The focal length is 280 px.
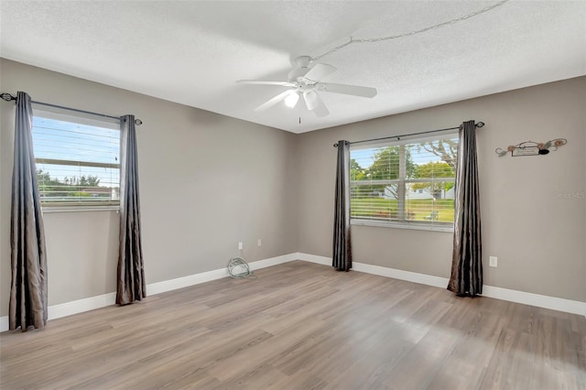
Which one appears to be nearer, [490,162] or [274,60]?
[274,60]

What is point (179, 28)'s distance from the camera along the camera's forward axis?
213 cm

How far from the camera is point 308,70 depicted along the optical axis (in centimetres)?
233

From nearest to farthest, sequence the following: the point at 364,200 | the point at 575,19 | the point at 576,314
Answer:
1. the point at 575,19
2. the point at 576,314
3. the point at 364,200

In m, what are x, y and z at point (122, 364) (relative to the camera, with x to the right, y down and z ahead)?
(-1.29, 1.28, 2.10)

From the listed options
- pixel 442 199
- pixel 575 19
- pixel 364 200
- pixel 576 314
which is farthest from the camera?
pixel 364 200

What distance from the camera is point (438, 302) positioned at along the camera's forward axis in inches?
132

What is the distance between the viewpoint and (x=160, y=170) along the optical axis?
3676 millimetres

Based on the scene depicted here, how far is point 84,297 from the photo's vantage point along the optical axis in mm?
3062

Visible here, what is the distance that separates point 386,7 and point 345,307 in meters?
2.89

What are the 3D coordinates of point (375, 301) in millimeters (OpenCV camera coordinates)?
(1010, 1300, 3385)

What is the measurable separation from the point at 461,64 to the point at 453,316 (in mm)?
2575

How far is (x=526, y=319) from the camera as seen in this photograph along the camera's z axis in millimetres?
2863

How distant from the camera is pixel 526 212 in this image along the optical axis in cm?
329

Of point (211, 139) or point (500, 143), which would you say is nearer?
point (500, 143)

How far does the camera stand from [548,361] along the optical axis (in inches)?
84.9

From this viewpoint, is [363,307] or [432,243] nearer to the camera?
[363,307]

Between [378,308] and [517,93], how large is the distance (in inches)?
120

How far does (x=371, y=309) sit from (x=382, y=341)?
27.5 inches

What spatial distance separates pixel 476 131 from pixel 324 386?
3511mm

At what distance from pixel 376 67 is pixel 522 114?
203 cm

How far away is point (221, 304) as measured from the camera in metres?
3.28

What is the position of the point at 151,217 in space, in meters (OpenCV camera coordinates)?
(-1.83, 0.29, 3.58)
